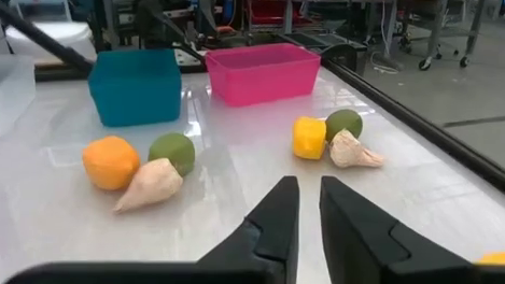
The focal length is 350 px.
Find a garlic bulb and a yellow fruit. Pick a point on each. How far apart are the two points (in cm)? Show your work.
Garlic bulb: at (349, 154), depth: about 41.0 cm
Yellow fruit: at (110, 155), depth: about 35.1 cm
Difference in the image plane: about 25.2 cm
Depth difference = 41.0 - 35.1 = 5.9 cm
Total distance = sqrt(difference in the image plane^2 + depth difference^2) = sqrt(25.2^2 + 5.9^2) = 25.9 cm
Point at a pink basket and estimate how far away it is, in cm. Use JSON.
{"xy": [263, 73], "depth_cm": 57.1}
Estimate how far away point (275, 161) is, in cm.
43.3
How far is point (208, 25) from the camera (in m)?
0.543
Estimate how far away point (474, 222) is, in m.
0.343
